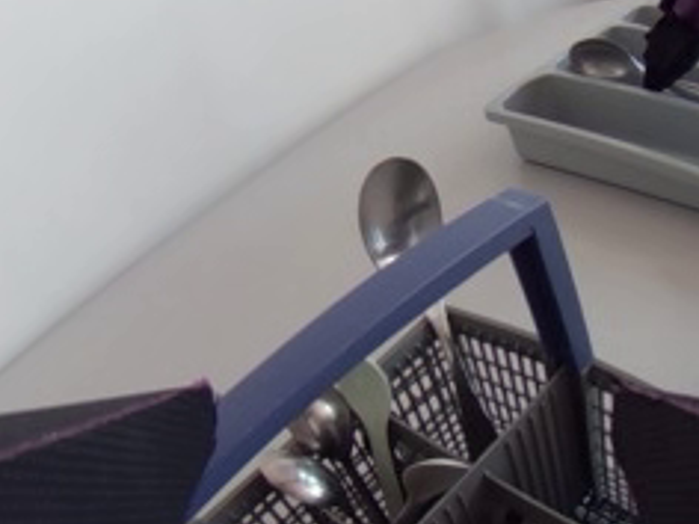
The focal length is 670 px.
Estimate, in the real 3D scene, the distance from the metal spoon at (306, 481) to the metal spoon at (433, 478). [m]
About 0.051m.
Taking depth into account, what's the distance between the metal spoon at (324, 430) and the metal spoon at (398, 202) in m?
About 0.106m.
